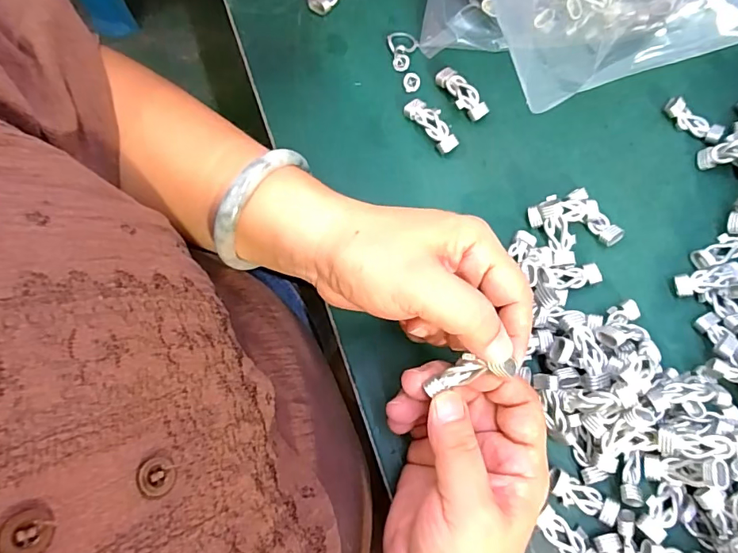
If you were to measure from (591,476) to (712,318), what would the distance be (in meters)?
0.131

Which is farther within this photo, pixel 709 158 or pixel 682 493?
pixel 709 158

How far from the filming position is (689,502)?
0.866 ft

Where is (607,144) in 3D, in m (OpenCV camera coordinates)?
(0.176, -0.097, 0.336)

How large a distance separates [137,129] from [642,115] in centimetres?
33.5

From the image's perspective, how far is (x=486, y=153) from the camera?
1.102 ft

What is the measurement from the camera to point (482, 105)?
33.5cm

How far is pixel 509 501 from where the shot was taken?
0.212 metres

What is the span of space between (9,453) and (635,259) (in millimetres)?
335

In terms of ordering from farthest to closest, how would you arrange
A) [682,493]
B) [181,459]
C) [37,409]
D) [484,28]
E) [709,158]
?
1. [484,28]
2. [709,158]
3. [682,493]
4. [181,459]
5. [37,409]

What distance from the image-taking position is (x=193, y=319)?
203 mm

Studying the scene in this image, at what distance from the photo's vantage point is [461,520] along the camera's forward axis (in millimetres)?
194

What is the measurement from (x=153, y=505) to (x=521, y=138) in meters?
0.309

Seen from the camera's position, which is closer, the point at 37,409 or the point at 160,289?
the point at 37,409

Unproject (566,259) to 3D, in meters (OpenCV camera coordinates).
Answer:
(0.131, -0.011, 0.305)

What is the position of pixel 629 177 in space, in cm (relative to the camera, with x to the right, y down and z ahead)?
(18.8, -7.1, 32.9)

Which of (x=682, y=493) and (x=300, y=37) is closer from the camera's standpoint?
(x=682, y=493)

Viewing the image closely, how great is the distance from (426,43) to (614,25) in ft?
0.451

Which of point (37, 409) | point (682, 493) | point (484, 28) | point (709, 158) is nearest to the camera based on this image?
point (37, 409)

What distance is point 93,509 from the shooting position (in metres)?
0.151

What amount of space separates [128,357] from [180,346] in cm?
2.1

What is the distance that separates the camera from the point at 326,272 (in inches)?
8.71

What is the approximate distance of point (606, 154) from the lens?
33.5 centimetres
